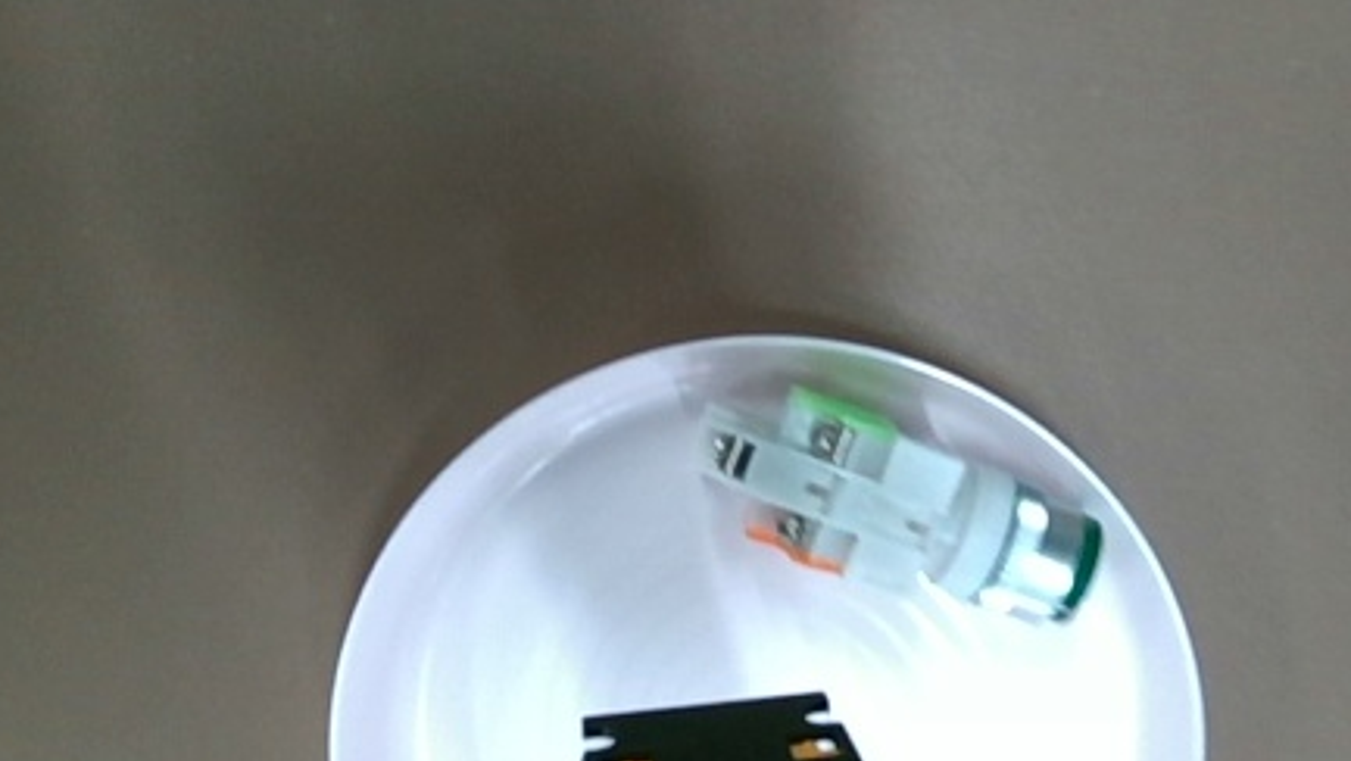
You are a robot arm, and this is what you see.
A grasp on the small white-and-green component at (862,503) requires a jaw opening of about 2.7 centimeters.
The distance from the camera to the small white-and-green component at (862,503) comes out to 22.3 centimeters.
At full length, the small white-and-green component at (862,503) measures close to 7.9 centimeters.
